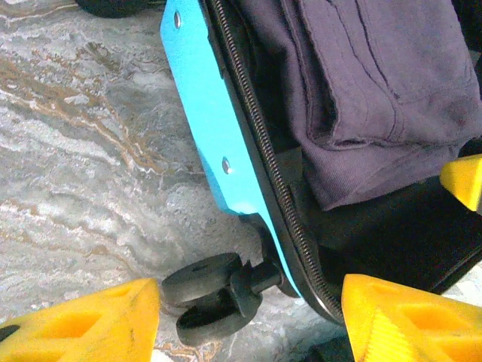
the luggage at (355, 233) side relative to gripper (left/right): right
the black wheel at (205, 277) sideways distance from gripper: left by 2.6cm
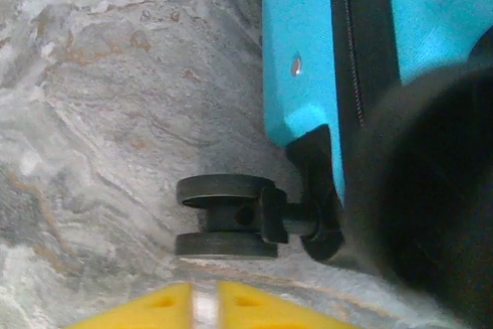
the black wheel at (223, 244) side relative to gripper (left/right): right
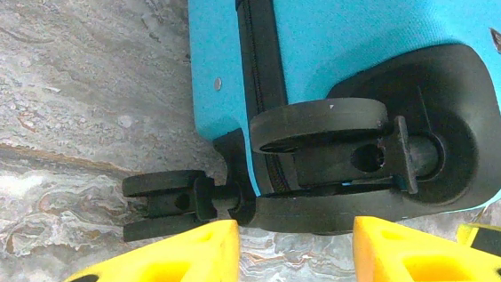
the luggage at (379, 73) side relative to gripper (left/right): right
